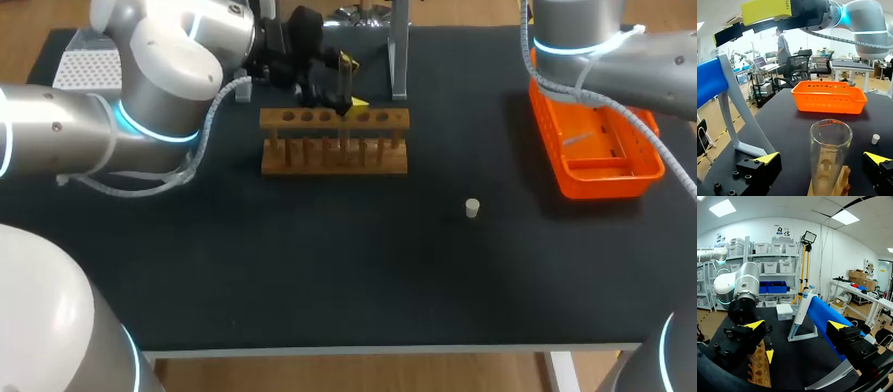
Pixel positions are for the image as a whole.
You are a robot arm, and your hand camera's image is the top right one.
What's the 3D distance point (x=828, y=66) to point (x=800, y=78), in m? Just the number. 0.901
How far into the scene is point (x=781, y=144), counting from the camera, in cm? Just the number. 31.4
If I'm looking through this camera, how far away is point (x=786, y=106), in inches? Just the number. 20.4
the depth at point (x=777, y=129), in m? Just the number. 0.382
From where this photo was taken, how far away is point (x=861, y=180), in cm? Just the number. 16.2
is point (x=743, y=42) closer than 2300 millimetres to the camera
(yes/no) no
